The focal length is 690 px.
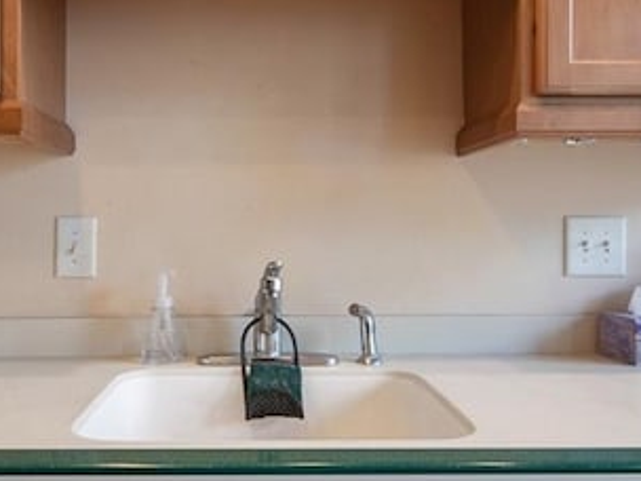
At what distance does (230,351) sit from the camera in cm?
142

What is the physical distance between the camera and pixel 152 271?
4.60 ft

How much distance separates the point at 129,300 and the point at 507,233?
2.58ft

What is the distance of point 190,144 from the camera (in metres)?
1.39

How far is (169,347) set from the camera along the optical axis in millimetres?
1359

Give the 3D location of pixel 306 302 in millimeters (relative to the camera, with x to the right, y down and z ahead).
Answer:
(-31, 123, 1434)

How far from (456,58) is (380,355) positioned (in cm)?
62

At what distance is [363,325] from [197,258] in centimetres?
36

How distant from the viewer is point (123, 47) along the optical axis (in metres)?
1.36

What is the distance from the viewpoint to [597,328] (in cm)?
150

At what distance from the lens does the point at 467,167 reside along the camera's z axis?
145cm

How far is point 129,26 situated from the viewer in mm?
1354

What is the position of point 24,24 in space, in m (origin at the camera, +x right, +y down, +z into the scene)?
(-0.48, -0.35, 1.05)

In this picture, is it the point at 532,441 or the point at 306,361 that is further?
the point at 306,361

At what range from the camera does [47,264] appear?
137cm

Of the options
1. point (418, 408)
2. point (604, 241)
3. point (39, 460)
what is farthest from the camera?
point (604, 241)

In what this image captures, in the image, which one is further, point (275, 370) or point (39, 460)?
point (275, 370)

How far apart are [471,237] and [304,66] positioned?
0.49 m

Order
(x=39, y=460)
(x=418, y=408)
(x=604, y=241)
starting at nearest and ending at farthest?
(x=39, y=460) → (x=418, y=408) → (x=604, y=241)

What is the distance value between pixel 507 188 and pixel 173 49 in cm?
74

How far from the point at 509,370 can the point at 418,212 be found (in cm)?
35

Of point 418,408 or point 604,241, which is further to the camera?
point 604,241

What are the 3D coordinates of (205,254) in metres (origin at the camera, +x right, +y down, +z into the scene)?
(-0.24, 0.03, 1.41)
